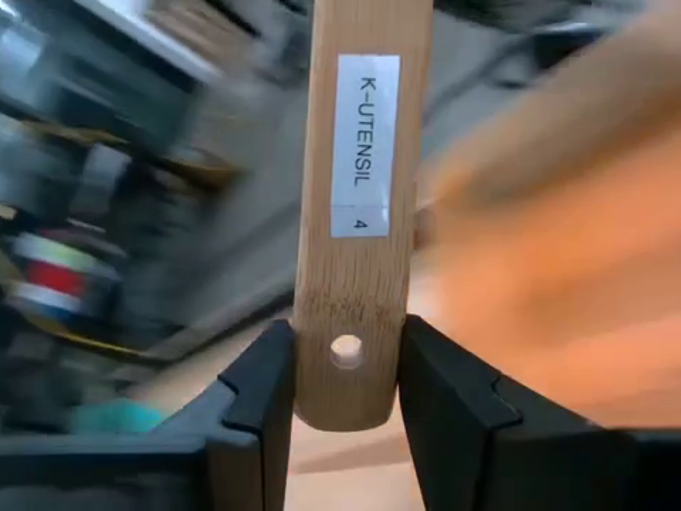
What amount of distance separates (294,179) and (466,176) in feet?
7.657

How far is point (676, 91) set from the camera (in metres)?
0.220

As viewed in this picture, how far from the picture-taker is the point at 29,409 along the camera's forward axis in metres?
2.988

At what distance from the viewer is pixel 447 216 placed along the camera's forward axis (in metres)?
0.253

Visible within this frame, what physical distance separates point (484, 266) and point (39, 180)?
12.363ft

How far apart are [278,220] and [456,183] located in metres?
2.274

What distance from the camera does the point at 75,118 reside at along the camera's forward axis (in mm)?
3369

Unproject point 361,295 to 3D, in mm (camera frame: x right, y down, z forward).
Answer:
(4, 8, 97)

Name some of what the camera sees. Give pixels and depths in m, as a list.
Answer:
- wooden utensil (356, 185): 0.093 m

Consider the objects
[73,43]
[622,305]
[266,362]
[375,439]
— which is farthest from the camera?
[73,43]

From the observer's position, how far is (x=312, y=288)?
0.314ft

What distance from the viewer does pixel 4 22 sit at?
317.1cm

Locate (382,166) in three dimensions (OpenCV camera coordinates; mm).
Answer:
(8, -18, 93)

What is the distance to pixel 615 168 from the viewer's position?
0.239m

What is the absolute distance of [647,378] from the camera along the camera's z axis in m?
0.200

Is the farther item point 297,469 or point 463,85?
point 463,85

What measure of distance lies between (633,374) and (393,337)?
160mm
